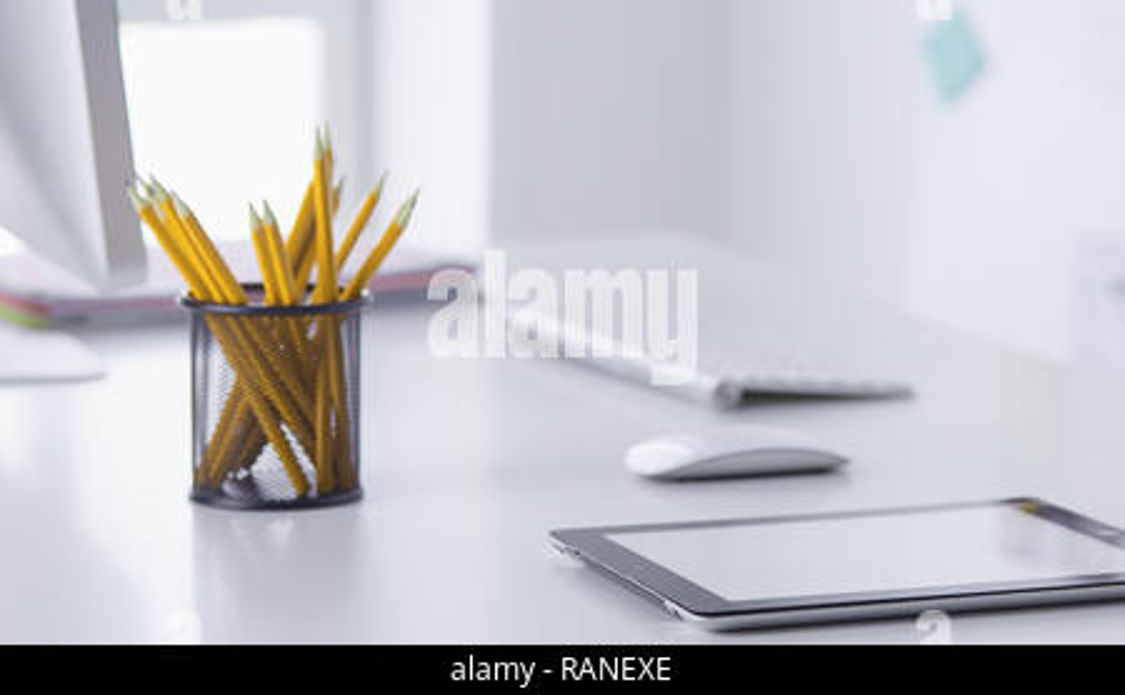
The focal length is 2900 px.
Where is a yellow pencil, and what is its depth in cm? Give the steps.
Position in the image: (323, 228)
Opposite edges: (318, 133), (326, 303)
Size in pixels = √((326 − 318)² + (303 − 133)²) = 170 px
Actual size ≈ 8.1 cm
Depth = focal length × actual size ÷ size in pixels = 2900 × 8.1 ÷ 170 = 138.2 cm
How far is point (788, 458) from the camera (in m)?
1.462
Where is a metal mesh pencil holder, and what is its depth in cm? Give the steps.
Position in the image: (276, 403)
Opposite edges: (258, 286), (276, 508)
Size in pixels = √((276 − 258)² + (508 − 286)²) = 223 px
Actual size ≈ 10.5 cm
Depth = focal length × actual size ÷ size in pixels = 2900 × 10.5 ÷ 223 = 136.5 cm
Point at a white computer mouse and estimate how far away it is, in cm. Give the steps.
Position in the image: (731, 453)
Opposite edges: (626, 458), (843, 456)
Size in pixels = √((843 − 626)² + (458 − 456)²) = 217 px
Actual size ≈ 10.9 cm
Depth = focal length × actual size ÷ size in pixels = 2900 × 10.9 ÷ 217 = 145.7 cm
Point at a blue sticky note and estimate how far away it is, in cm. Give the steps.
Position in the image: (953, 56)
Opposite edges: (953, 13), (953, 101)
Size in pixels = 101 − 13 = 88 px
Actual size ≈ 8.9 cm
Depth = focal length × actual size ÷ size in pixels = 2900 × 8.9 ÷ 88 = 293.3 cm
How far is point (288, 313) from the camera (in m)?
1.364
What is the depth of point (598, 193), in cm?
342.1
